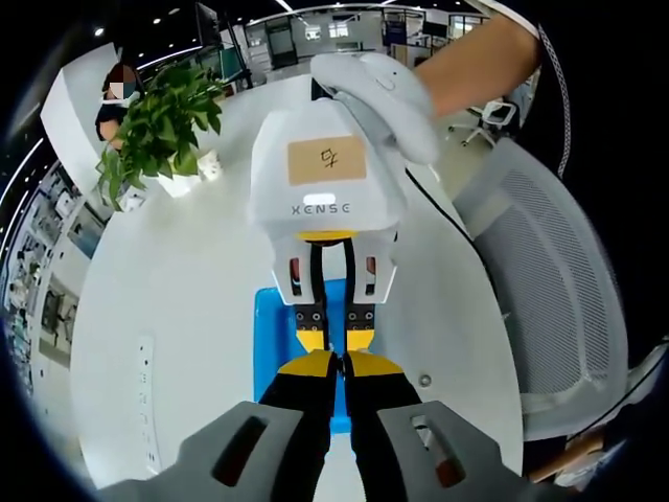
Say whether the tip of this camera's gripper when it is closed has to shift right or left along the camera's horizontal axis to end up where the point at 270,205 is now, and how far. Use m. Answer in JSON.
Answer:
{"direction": "left", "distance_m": 0.027}

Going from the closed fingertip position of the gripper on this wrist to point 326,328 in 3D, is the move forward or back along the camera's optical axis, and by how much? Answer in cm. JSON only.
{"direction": "forward", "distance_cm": 4.3}

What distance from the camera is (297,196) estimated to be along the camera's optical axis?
7.1 centimetres

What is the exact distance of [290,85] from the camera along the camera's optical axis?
1.010 m

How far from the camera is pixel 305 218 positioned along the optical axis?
7.4cm

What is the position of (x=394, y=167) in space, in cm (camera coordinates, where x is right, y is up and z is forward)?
(2.4, 3.7, 9.0)

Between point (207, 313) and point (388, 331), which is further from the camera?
point (207, 313)

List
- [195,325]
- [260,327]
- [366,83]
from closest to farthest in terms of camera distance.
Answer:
[366,83]
[260,327]
[195,325]

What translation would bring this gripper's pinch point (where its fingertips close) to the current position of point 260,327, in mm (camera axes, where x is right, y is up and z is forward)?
(-94, -29, 119)

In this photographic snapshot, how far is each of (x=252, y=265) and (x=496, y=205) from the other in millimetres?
421

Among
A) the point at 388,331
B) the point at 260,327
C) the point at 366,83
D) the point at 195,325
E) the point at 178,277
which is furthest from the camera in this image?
the point at 178,277

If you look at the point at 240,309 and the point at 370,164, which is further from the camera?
the point at 240,309

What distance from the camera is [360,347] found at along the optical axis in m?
0.158

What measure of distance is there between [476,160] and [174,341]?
215.2cm

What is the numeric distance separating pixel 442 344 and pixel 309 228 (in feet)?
0.812

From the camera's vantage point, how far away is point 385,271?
147 millimetres

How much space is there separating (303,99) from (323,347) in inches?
37.65

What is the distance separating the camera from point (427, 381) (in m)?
0.217

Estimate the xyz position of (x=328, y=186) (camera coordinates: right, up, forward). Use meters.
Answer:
(-0.003, 0.021, 0.070)

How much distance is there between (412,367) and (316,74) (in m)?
0.283

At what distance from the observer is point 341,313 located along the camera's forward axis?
10.84 inches

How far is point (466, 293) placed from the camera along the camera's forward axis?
0.269 m

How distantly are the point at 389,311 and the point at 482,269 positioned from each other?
0.528 ft

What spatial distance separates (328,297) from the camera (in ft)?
0.887

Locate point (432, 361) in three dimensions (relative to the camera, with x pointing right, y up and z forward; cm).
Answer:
(11.4, -13.4, 23.0)

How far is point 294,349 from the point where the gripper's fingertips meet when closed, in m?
0.166

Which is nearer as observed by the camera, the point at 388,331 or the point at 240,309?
the point at 388,331
